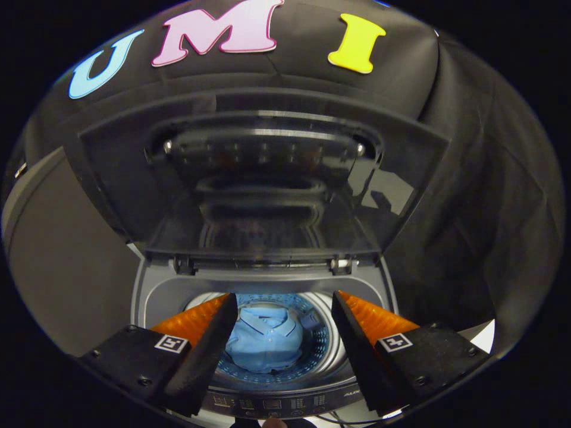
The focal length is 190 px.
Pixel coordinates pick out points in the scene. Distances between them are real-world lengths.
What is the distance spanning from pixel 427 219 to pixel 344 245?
57.2 cm

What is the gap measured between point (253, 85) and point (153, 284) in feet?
1.900

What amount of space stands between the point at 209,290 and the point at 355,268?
0.227 m

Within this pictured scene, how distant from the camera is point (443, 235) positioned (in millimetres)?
528

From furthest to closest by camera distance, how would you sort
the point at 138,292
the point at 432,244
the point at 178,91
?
the point at 432,244 → the point at 178,91 → the point at 138,292

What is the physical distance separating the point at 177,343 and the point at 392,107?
0.785 metres

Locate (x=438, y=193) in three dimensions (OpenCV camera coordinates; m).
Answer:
(0.541, -0.091, 0.531)

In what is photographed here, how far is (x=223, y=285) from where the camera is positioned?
25.4 centimetres

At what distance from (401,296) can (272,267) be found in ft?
2.619

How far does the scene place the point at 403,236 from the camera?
71.0 cm

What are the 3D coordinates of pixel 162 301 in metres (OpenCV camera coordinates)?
(-0.183, 0.147, 0.219)

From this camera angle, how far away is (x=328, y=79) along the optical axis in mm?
430

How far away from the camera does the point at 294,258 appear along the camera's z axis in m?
0.256

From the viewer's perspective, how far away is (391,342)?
0.199 ft

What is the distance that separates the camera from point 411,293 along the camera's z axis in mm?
662

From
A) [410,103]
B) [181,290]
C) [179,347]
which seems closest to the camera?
[179,347]

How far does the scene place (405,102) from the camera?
0.476 metres

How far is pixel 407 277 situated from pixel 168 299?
86.3 cm

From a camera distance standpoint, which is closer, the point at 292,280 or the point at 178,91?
the point at 292,280

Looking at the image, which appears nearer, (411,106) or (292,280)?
(292,280)

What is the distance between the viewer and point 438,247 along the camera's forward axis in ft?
1.801

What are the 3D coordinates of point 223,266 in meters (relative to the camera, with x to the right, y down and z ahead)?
(-0.086, 0.083, 0.254)

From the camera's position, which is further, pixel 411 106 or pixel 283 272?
pixel 411 106
